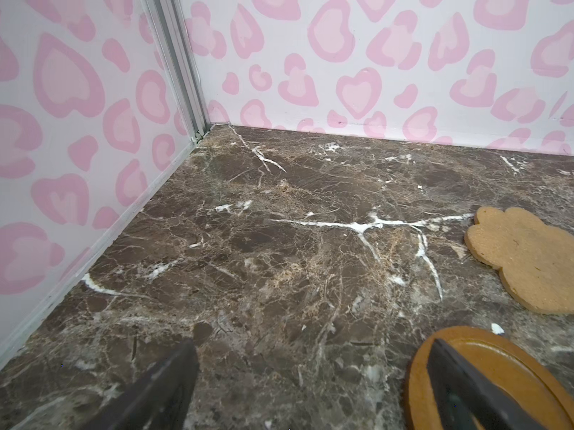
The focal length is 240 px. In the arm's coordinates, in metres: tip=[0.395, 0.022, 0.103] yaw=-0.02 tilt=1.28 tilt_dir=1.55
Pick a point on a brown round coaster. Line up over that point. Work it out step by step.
Brown round coaster: pixel (504, 363)
Going straight down, the gripper lands at: (305, 409)
Error right in the picture ≈ 0.142 m
Error up in the picture ≈ 0.022 m
Picture right, in the arm's axes = (cos(yaw), sin(yaw)) = (cos(-0.02), sin(-0.02)) = (1.000, -0.020)
Picture up, in the arm's axes = (-sin(yaw), cos(yaw)) = (0.020, 1.000)
Move = error right · picture right + error up · picture up = 0.142 · (1.000, -0.020) + 0.022 · (0.020, 1.000) = (0.142, 0.019) m
Goal = tip + move = (0.395, 0.022) + (0.142, 0.019) = (0.537, 0.041) m
Length of the move = √(0.142² + 0.019²) = 0.143 m
Already lined up (within 0.02 m)? 0.143 ≥ 0.02, so no
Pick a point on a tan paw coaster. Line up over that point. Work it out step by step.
Tan paw coaster: pixel (543, 262)
Going straight down, the gripper lands at: (305, 409)
Error right in the picture ≈ 0.231 m
Error up in the picture ≈ 0.106 m
Picture right, in the arm's axes = (cos(yaw), sin(yaw)) = (cos(-0.02), sin(-0.02)) = (1.000, -0.020)
Picture up, in the arm's axes = (-sin(yaw), cos(yaw)) = (0.020, 1.000)
Move = error right · picture right + error up · picture up = 0.231 · (1.000, -0.020) + 0.106 · (0.020, 1.000) = (0.233, 0.101) m
Goal = tip + move = (0.395, 0.022) + (0.233, 0.101) = (0.628, 0.123) m
Length of the move = √(0.233² + 0.101²) = 0.254 m
Already lined up (within 0.02 m)? 0.254 ≥ 0.02, so no
